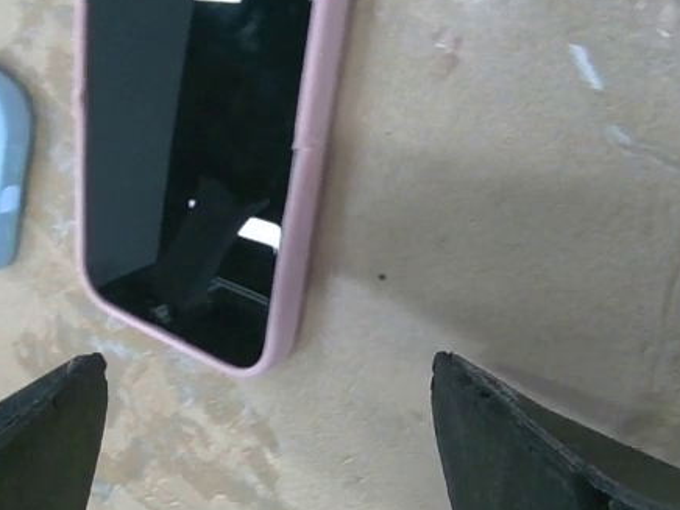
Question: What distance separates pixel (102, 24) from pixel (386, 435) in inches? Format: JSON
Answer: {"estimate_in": 5.2}

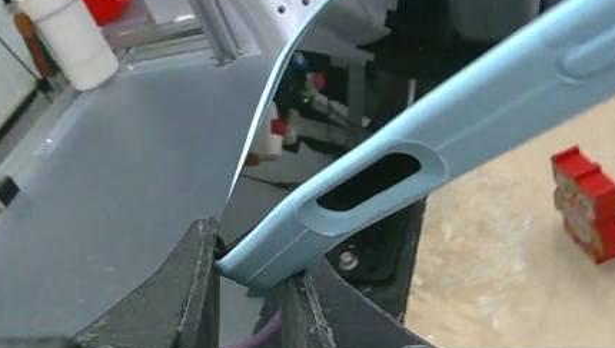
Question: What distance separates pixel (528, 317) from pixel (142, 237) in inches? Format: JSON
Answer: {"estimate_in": 14.1}

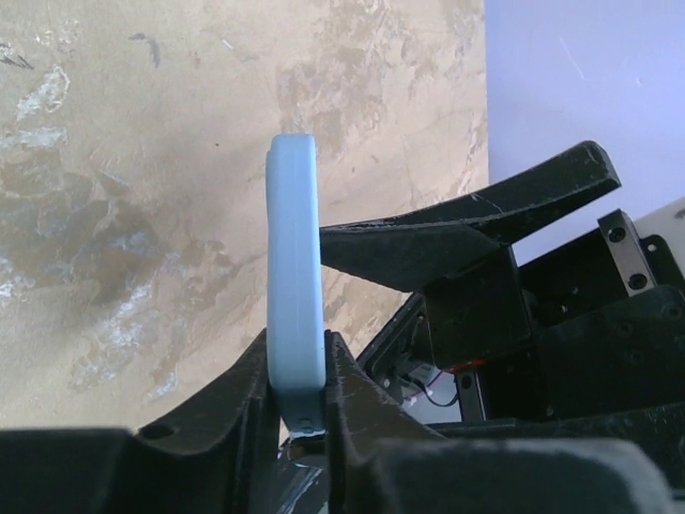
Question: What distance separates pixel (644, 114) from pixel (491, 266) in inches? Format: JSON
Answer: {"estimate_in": 19.8}

